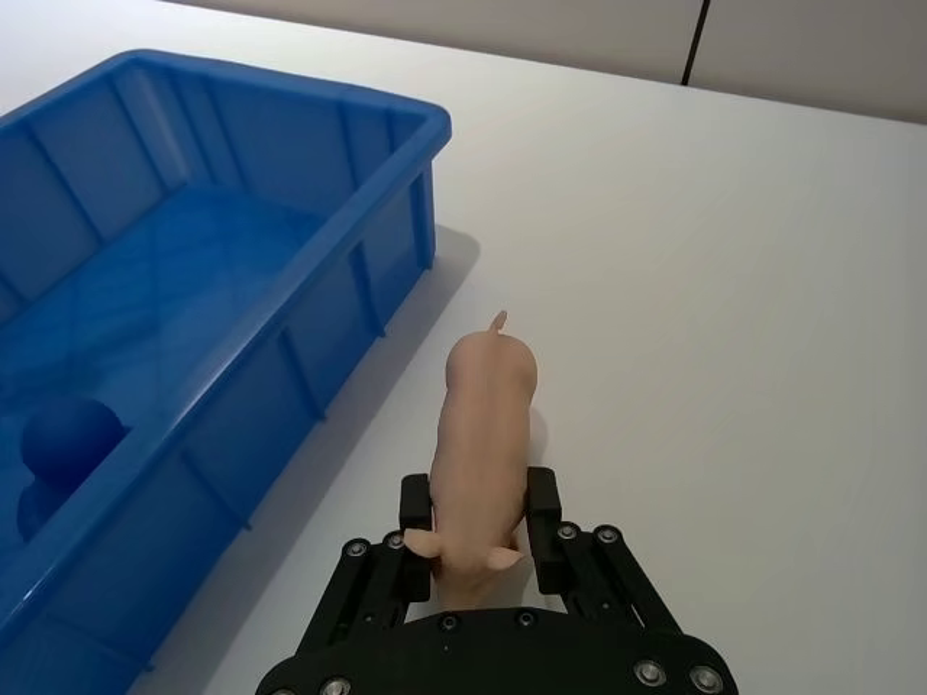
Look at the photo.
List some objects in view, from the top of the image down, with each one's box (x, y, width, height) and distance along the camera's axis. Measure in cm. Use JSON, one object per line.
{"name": "blue plastic bin", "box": [0, 52, 450, 643], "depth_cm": 28.6}
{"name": "blue ball", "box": [20, 397, 106, 95], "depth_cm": 16.8}

